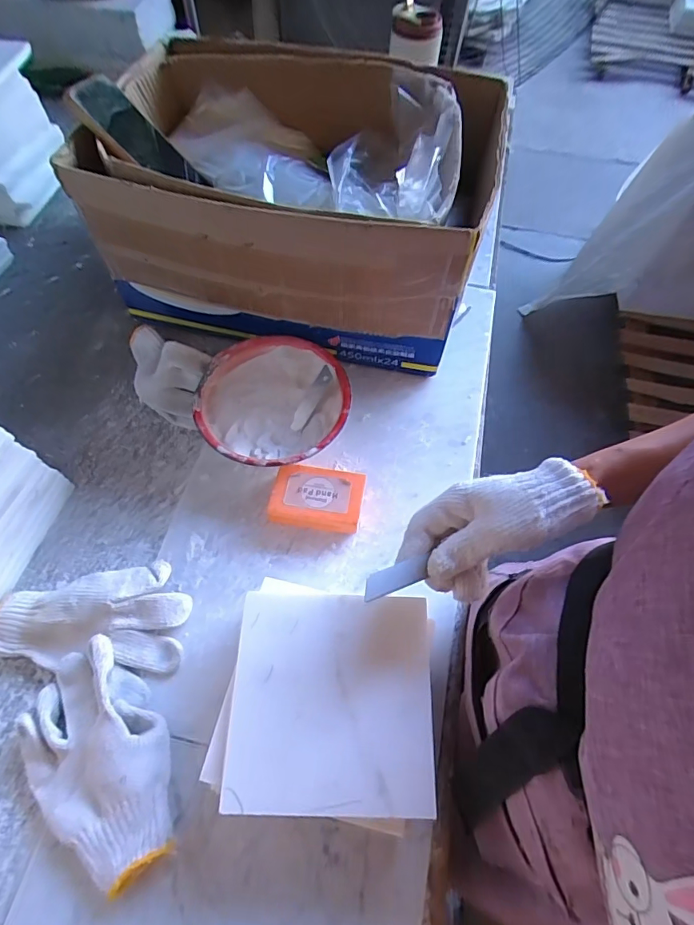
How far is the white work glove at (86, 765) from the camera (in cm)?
38.1
